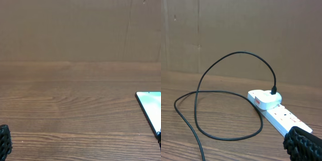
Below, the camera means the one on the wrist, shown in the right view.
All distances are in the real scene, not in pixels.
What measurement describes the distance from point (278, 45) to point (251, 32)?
11.6 cm

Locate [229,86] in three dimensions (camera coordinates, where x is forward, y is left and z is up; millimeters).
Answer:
(556, 47, -23)

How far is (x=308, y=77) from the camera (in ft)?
2.083

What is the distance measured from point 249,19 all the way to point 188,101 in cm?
36.9

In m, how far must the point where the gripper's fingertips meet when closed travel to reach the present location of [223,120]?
0.296

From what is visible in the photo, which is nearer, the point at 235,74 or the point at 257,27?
the point at 257,27

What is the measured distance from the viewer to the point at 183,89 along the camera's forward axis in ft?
1.618

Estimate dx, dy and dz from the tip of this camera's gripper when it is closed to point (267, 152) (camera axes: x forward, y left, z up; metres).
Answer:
(0.218, -0.068, -0.114)

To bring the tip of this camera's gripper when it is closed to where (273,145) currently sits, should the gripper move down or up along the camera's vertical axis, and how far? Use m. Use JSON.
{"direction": "down", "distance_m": 0.108}

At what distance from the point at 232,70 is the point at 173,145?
15.74 inches

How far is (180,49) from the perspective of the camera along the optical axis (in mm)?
590

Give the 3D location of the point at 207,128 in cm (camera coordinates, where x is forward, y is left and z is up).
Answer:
(34.4, 8.2, -11.6)

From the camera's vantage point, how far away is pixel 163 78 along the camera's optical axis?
0.546 m

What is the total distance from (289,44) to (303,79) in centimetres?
16.4

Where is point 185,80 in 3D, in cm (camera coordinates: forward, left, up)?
(56.0, 22.7, 0.1)

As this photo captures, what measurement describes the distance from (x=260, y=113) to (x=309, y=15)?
0.387 meters

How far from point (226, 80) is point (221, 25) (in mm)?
217

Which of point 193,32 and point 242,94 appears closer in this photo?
point 242,94

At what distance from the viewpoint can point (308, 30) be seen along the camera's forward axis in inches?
22.12

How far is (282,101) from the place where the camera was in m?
0.500

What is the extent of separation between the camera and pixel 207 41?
0.578 metres

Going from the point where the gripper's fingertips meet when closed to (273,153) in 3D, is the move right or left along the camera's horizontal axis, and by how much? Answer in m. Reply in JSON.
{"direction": "right", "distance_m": 0.081}

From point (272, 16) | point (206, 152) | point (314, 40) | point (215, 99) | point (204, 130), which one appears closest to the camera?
point (206, 152)

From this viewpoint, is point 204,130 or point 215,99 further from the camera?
point 215,99

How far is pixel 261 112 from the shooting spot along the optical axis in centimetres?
41.9

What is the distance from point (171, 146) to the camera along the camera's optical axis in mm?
282

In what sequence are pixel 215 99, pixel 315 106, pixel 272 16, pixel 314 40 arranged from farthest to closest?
pixel 314 40, pixel 272 16, pixel 315 106, pixel 215 99
